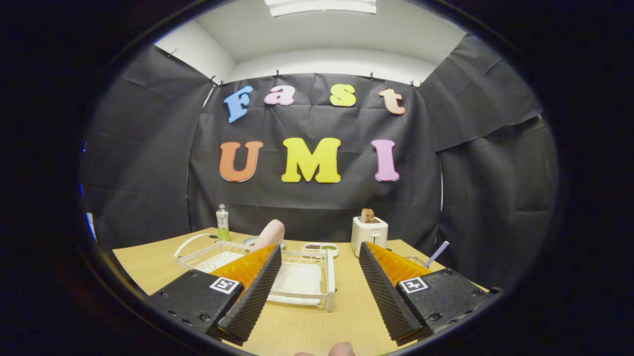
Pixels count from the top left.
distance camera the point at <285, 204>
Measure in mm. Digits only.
898

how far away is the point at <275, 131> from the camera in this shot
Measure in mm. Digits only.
970

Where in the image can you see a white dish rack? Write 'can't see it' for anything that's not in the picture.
<302, 278>

